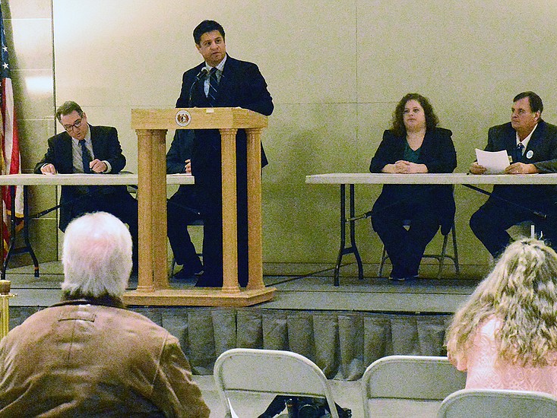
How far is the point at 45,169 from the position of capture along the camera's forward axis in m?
11.9

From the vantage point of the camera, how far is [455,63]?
1359 centimetres

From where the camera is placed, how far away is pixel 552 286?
509cm

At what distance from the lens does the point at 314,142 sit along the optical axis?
46.3ft

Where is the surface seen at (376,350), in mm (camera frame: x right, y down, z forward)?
(508, 734, 8953)

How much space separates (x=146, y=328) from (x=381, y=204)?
295 inches

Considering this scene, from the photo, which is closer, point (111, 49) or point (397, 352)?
point (397, 352)

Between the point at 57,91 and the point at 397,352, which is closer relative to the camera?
the point at 397,352

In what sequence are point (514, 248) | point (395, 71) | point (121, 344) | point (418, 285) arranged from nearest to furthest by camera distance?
point (121, 344) → point (514, 248) → point (418, 285) → point (395, 71)

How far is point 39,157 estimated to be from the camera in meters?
14.6

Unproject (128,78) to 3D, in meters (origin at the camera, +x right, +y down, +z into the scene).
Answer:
(-1.27, -1.10, 14.61)

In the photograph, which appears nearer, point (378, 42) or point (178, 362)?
point (178, 362)

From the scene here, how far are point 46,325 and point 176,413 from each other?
0.39 metres

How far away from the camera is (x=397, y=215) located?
37.8 feet

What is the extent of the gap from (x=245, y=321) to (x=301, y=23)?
5.36 m

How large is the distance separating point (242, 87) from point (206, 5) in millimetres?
4494

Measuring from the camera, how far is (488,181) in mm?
10086

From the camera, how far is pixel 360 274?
11.6 meters

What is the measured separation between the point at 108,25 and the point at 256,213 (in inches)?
225

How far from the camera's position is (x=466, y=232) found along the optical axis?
13.8m

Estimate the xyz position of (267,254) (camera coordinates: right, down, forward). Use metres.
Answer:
(-0.09, 0.38, 14.34)

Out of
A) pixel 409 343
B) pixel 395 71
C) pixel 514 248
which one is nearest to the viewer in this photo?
pixel 514 248

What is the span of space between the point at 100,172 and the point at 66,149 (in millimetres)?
574
